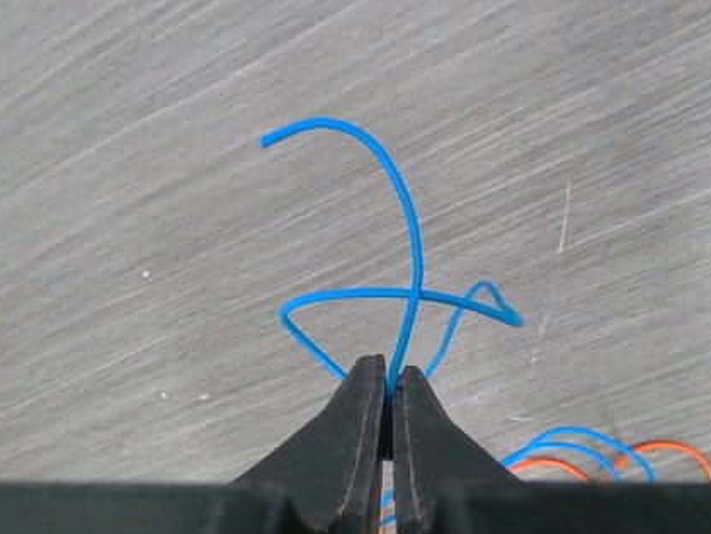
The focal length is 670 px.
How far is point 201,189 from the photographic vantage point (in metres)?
0.308

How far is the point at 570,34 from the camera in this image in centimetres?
25.3

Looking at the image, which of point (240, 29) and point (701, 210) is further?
point (240, 29)

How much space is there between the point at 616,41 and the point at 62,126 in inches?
10.06

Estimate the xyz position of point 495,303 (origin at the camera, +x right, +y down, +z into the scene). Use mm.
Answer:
(56, 15, 264)

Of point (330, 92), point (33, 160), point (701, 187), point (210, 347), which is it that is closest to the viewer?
point (701, 187)

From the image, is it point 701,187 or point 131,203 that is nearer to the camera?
point 701,187

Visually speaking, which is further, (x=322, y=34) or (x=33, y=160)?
(x=33, y=160)

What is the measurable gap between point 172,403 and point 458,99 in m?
0.188

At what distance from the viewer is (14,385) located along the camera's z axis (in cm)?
34.6

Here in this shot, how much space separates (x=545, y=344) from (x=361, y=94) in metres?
0.128

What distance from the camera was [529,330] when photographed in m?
0.259

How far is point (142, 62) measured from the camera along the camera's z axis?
0.318m

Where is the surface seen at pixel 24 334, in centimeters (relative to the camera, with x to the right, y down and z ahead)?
(-16.6, 3.4, 34.4)

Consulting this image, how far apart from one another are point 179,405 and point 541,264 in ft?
0.582

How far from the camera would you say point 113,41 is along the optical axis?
12.73 inches

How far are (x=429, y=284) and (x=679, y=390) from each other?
0.343 ft

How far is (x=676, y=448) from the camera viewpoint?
241mm

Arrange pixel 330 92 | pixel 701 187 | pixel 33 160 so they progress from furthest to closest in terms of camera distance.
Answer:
pixel 33 160, pixel 330 92, pixel 701 187

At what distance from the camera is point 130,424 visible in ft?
1.059

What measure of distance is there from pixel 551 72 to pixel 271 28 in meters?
0.122

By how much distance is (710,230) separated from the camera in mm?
237

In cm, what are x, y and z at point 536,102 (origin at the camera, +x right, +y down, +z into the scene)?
(7.1, -6.4, 25.8)
